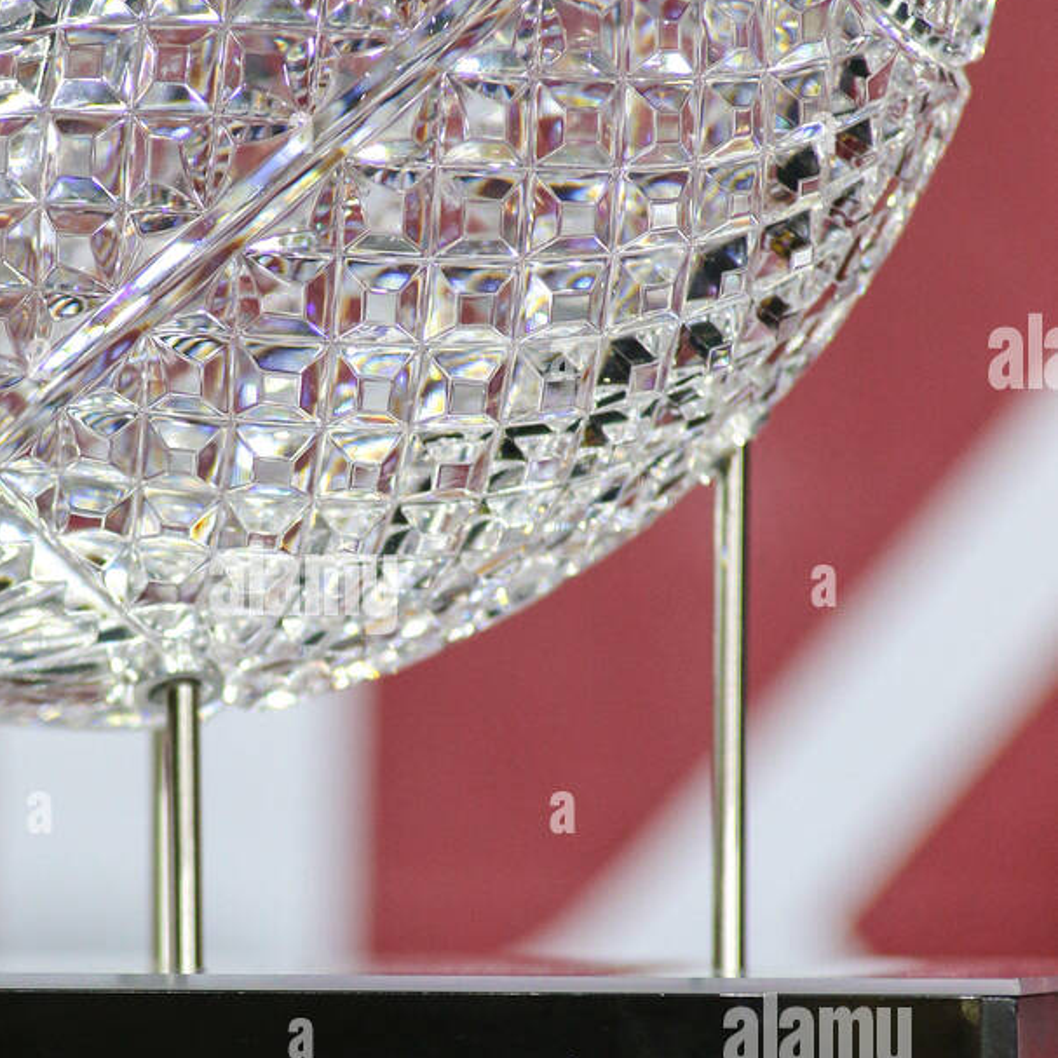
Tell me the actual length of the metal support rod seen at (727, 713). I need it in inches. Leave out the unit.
3.9
